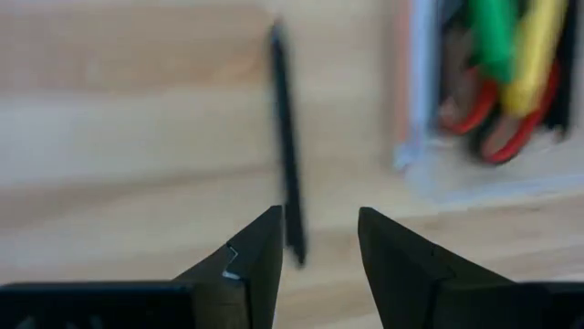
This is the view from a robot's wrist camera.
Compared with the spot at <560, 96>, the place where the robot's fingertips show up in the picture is lower.
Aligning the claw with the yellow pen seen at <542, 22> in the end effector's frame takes 5.0 in to the right and 3.0 in up.
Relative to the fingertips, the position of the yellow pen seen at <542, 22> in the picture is higher.
